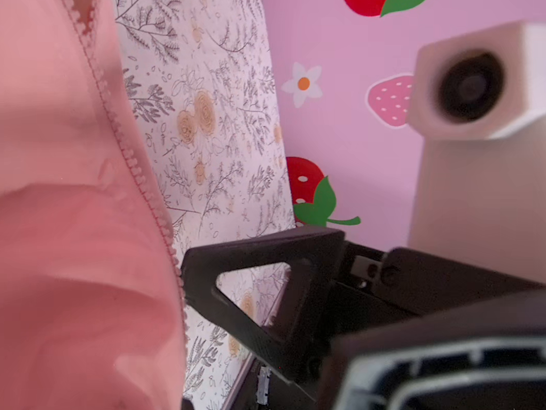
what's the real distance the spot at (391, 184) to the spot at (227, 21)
0.351 m

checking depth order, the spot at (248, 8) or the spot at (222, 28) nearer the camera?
The spot at (222, 28)

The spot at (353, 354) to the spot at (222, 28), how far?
0.371 m

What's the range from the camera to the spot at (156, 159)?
0.243 m

